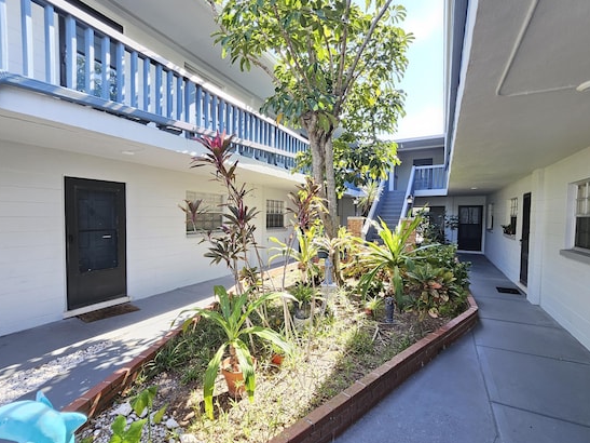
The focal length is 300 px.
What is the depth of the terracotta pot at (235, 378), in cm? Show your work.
Edges: (226, 357), (240, 398)
Real size ≈ 34.5 cm
Size in the image = √((240 - 226)² + (398 - 357)²) = 43 px
Depth = focal length × real size / size in the image = 300 × 34.5 / 43 = 240.7 cm
